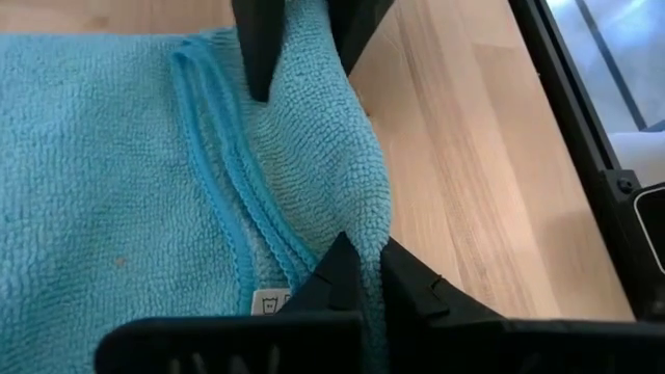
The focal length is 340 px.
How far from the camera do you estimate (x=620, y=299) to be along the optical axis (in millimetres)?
169

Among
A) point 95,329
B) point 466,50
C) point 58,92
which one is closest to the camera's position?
point 95,329

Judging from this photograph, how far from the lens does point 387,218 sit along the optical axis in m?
0.099

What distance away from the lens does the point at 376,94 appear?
0.172 meters

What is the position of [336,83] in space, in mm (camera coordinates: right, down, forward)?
(0, -37, 116)

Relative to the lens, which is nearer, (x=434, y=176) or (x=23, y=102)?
(x=23, y=102)

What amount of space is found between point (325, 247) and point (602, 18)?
106.93 inches

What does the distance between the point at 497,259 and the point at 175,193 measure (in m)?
0.142

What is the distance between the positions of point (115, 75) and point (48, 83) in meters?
0.022

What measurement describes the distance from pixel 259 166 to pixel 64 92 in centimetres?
7.5

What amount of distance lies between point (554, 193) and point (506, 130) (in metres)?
0.043

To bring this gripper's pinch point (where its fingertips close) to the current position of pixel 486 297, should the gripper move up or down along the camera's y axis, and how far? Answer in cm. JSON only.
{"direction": "down", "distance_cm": 2.9}

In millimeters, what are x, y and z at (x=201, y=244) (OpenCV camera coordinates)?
(-46, 19, 116)

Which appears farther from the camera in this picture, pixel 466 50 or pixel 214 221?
pixel 466 50

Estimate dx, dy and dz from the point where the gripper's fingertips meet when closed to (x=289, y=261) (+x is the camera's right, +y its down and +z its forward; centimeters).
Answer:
(-2.6, 0.5, 0.6)

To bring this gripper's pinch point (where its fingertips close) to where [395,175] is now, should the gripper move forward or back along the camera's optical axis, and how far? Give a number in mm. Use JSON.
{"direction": "forward", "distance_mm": 48}

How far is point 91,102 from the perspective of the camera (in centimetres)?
12.3

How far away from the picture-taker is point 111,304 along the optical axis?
0.104m

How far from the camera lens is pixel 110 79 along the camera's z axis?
12.9cm

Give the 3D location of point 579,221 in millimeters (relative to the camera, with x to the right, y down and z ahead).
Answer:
(132, 17, 180)

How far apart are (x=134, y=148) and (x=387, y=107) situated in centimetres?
11.4

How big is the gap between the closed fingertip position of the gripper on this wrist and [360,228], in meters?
0.015

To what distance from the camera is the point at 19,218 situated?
10.2cm

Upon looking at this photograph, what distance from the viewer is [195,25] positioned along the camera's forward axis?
0.156 meters

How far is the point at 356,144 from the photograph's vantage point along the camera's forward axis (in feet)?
0.353

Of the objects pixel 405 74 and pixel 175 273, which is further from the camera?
pixel 405 74

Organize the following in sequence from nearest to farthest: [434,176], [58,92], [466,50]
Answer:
[58,92] → [434,176] → [466,50]
